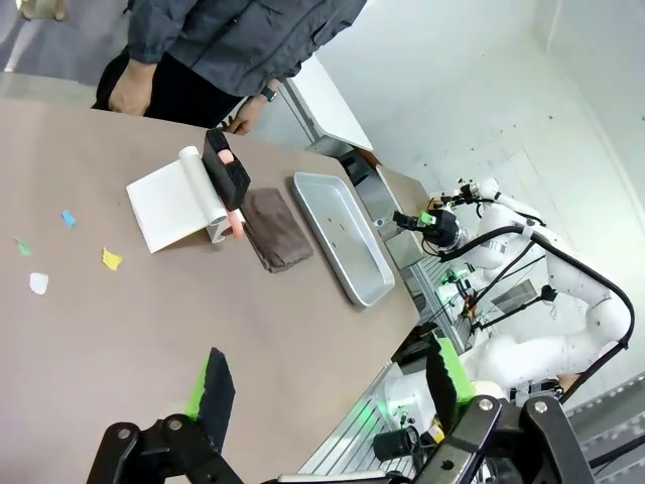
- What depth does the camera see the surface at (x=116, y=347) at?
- About 33.7 centimeters
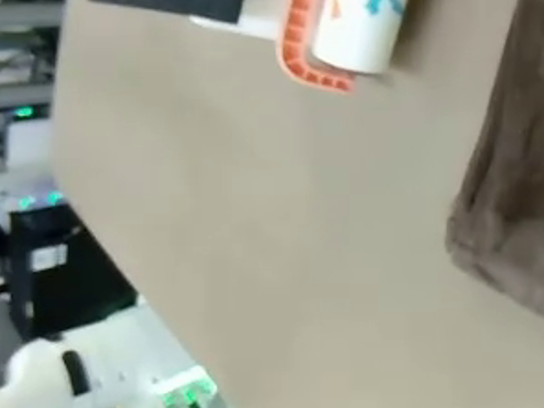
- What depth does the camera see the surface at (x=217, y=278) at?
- About 57.2 centimeters
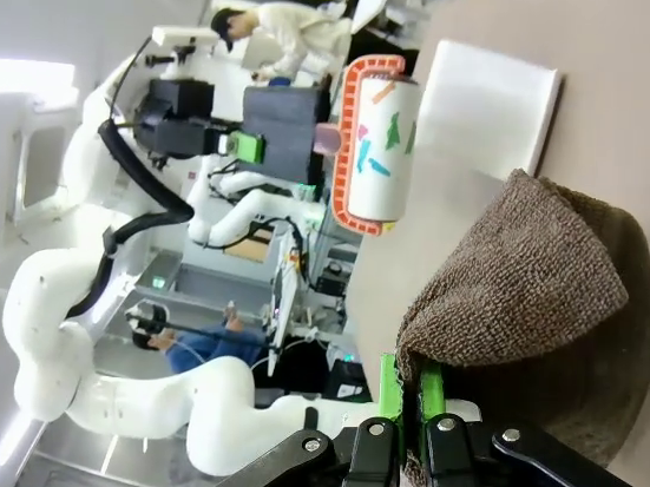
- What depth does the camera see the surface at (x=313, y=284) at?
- About 222.0 centimeters
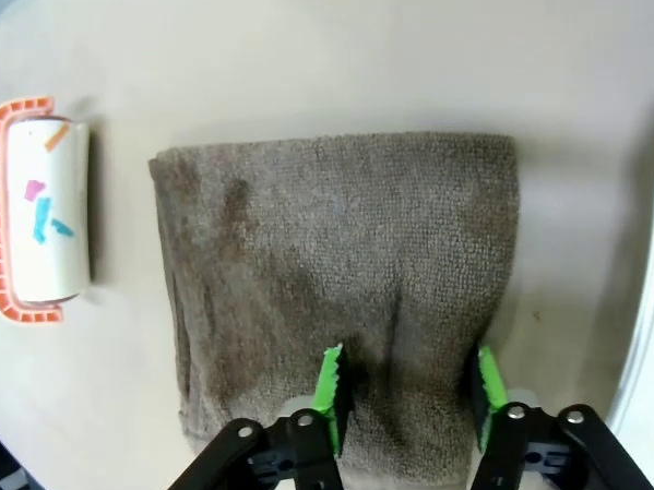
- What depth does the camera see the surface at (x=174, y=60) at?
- About 18.5 centimeters
